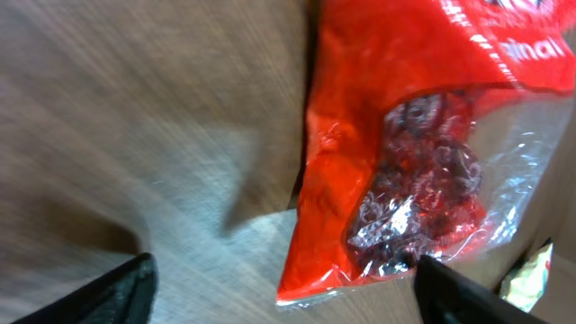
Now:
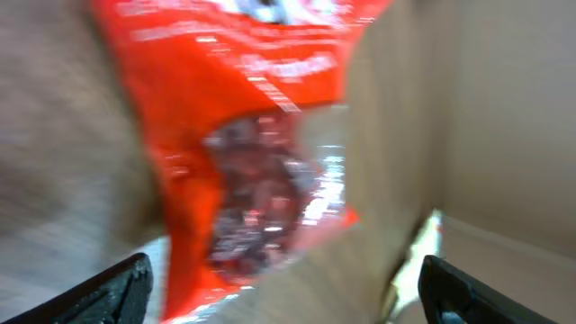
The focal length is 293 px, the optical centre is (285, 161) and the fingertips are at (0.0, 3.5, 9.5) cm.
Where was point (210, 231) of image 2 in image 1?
[353, 213]
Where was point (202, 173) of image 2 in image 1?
[354, 150]
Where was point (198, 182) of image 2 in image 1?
[346, 159]
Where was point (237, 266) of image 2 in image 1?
[368, 257]
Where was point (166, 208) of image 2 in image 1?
[306, 179]
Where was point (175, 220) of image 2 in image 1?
[311, 192]
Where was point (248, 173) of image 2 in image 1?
[413, 159]
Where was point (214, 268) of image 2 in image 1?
[348, 252]
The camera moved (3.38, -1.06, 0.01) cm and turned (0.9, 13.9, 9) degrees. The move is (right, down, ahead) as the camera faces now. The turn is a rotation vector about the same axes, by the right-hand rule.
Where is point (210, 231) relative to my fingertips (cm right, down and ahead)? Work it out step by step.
In image 1: (353, 213)
Lens distortion: small
With the camera's turn undone = (353, 213) rotated by (-0.9, -13.9, -9) degrees = (289, 211)
Disparity in x = 289 - 210 = 79 px
Pixels from centre = 289 - 285 = 4 px
Depth = (focal length · move right - pixels from centre · move ahead) / disparity = (293 · 3.38 - 4 · 0.01) / 79 = (990.34 - 0.04) / 79 = 990.3 / 79 = 12.5 cm
Right of the camera = (x - centre x) · depth / focal length = (210 - 285) · 12.5 / 293 = -3.2 cm
Down from the camera = (y - centre y) · depth / focal length = (231 - 161) · 12.5 / 293 = 3.0 cm
From the fingertips = (right, down, depth) - fingertips = (-3.2, 3.0, 12.5) - (0.0, 3.5, 9.5) = (-3.2, -0.5, 3.0) cm
Is that point where the fingertips would close? no
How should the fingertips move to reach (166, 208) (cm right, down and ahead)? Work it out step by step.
In image 1: (306, 179)
Lens distortion: small
With the camera's turn undone = (306, 179) rotated by (-0.9, -13.9, -9) degrees = (238, 186)
Disparity in x = 238 - 166 = 72 px
Pixels from centre = 238 - 285 = -47 px
Depth = (focal length · move right - pixels from centre · move ahead) / disparity = (293 · 3.38 - (-47) · 0.01) / 72 = (990.34 - (-0.47)) / 72 = 990.81 / 72 = 13.8 cm
Right of the camera = (x - centre x) · depth / focal length = (166 - 285) · 13.8 / 293 = -5.6 cm
Down from the camera = (y - centre y) · depth / focal length = (208 - 161) · 13.8 / 293 = 2.2 cm
From the fingertips = (right, down, depth) - fingertips = (-5.6, 2.2, 13.8) - (0.0, 3.5, 9.5) = (-5.6, -1.3, 4.3) cm
Is that point where the fingertips would close? no
